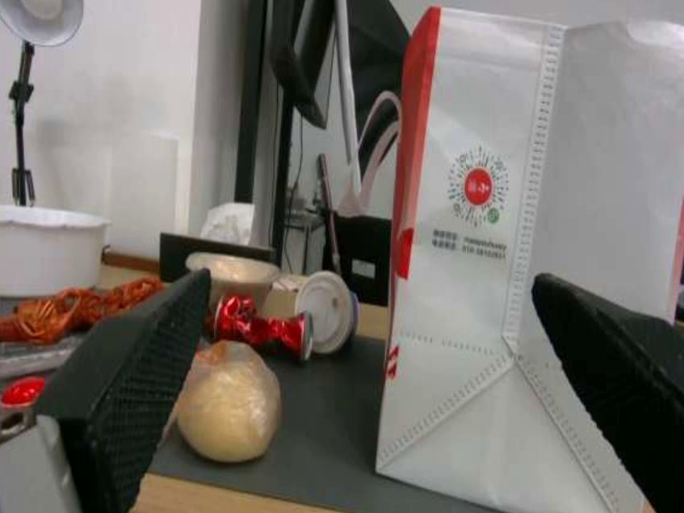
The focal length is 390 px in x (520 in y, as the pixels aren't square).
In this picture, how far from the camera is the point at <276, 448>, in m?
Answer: 0.324 metres
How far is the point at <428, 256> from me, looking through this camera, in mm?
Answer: 293 millimetres
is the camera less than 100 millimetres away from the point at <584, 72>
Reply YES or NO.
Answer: NO
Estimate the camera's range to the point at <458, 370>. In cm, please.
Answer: 29.3 centimetres
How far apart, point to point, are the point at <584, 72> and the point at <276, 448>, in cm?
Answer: 31.1 centimetres
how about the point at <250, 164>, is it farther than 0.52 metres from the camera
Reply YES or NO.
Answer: YES
